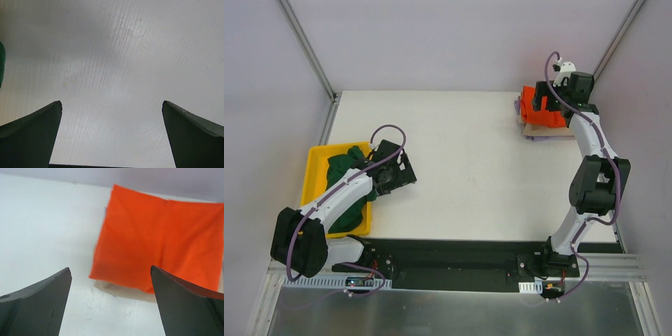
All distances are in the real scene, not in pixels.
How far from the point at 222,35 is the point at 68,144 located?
26.2cm

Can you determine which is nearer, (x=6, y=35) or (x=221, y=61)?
(x=6, y=35)

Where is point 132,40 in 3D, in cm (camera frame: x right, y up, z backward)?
(2.3, 5.1, -19.9)

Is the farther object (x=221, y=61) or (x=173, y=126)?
(x=221, y=61)

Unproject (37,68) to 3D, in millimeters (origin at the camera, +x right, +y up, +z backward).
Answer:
(-84, 17, -190)

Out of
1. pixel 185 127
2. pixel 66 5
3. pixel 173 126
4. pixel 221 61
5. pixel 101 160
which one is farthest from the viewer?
pixel 101 160

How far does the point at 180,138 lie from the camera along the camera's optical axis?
0.357 feet

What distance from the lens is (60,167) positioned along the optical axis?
0.877 feet

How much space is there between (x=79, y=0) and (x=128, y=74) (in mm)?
102

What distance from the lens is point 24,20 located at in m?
0.167

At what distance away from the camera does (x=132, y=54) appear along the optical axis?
0.207 meters

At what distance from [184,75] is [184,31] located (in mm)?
61

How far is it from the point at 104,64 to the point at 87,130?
101 mm

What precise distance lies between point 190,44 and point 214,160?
177 mm

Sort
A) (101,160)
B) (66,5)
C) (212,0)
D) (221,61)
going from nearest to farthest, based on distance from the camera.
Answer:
(66,5), (212,0), (221,61), (101,160)

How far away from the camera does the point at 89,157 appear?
0.883 feet

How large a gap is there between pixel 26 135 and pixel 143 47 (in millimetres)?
160

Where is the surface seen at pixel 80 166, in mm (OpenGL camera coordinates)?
(-52, -134, -275)

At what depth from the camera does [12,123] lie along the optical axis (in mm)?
93

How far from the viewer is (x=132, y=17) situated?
188 mm

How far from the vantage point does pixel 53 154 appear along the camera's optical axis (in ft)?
0.822

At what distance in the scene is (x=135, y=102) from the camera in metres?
0.240

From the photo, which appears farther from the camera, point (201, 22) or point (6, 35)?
point (201, 22)
